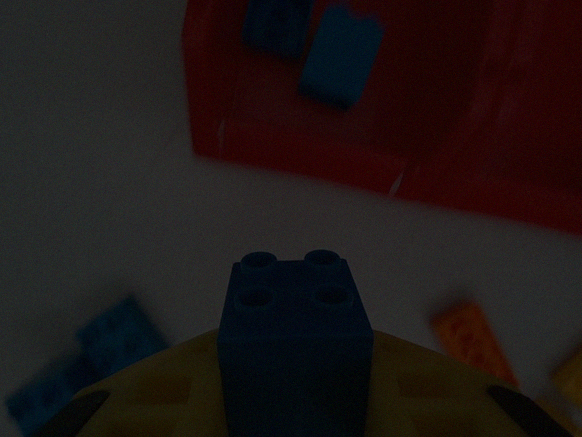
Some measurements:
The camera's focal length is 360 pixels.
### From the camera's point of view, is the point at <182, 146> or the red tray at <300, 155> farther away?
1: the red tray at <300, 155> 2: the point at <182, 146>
2

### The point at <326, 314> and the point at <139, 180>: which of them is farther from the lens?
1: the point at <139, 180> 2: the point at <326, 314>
1

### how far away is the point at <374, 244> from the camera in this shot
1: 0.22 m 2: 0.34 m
1

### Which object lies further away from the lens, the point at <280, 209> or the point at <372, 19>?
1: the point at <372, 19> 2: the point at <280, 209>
2

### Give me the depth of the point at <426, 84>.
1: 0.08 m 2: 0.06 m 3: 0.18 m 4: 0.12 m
3

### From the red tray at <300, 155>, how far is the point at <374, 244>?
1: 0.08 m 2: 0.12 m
1

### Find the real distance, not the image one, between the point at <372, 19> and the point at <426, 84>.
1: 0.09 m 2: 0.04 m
2

